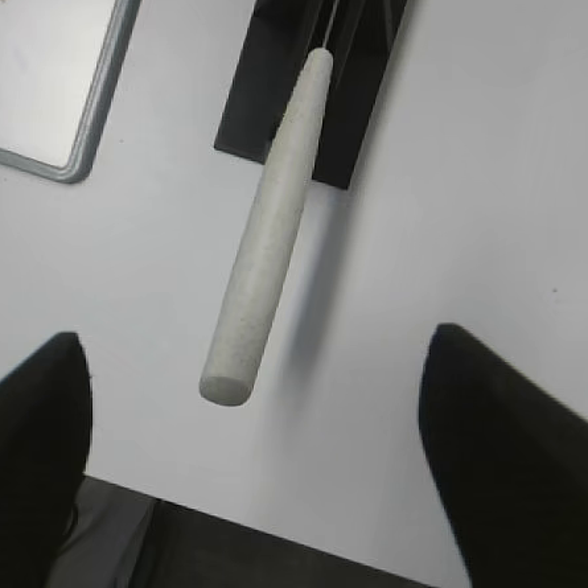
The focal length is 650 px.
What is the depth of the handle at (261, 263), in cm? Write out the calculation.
True span ≈ 12.6 cm
Edge pixels: (221, 403), (323, 49)
Apparent span = √((323 - 221)² + (403 - 49)²) = 368 px
Depth = focal length · true span / apparent span = 650 · 12.6 / 368 = 22.3 cm
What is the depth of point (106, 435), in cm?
36.7
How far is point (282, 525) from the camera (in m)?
0.371
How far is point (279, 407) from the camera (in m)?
0.367
